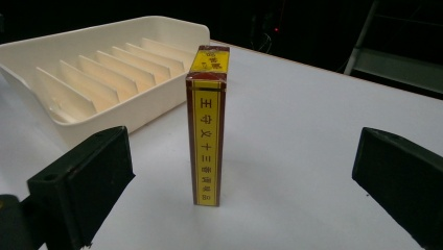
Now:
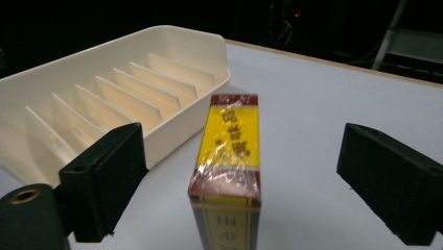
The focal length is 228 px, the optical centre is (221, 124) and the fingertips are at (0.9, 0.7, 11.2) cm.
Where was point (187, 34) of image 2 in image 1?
[177, 24]
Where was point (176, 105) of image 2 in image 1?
[166, 75]
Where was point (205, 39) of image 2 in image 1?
[193, 28]
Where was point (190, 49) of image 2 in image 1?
[180, 37]
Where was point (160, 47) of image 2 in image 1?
[153, 34]
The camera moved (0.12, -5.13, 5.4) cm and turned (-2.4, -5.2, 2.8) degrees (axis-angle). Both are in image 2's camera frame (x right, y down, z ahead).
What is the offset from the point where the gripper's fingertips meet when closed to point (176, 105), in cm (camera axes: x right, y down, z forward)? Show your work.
Same point in image 1: (166, 75)
Lens distortion: small
With the camera's turn undone = (166, 75) rotated by (2.4, 5.2, -2.8) degrees = (185, 68)
Disparity in y = 68 - 105 = -37 px
Pixels from centre = 68 - 124 = -56 px
Depth = (focal length * move down - pixels from centre * move ahead) / disparity = (228 * (-5.13) - (-56) * 5.4) / (-37) = (-1169.64 - (-302.4)) / (-37) = -867.24 / (-37) = 23.4 cm
Right of the camera = (x - centre x) * depth / focal length = (176 - 221) * 23.4 / 228 = -4.6 cm
Down from the camera = (y - centre y) * depth / focal length = (105 - 124) * 23.4 / 228 = -1.9 cm
Offset = (right, down, depth) - fingertips = (-4.6, -1.9, 23.4) - (0.9, 0.7, 11.2) = (-5.5, -2.6, 12.2) cm
Between the fingers? no
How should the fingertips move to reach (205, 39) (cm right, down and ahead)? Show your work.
Same point in image 1: (193, 28)
Lens distortion: small
With the camera's turn undone = (193, 28) rotated by (2.4, 5.2, -2.8) degrees = (209, 18)
Disparity in y = 18 - 39 = -21 px
Pixels from centre = 18 - 124 = -106 px
Depth = (focal length * move down - pixels from centre * move ahead) / disparity = (228 * (-5.13) - (-106) * 5.4) / (-21) = (-1169.64 - (-572.4)) / (-21) = -597.24 / (-21) = 28.4 cm
Right of the camera ≈ -2.0 cm
Down from the camera ≈ -10.8 cm
Offset = (right, down, depth) - fingertips = (-2.0, -10.8, 28.4) - (0.9, 0.7, 11.2) = (-2.9, -11.5, 17.2) cm
Between the fingers? no
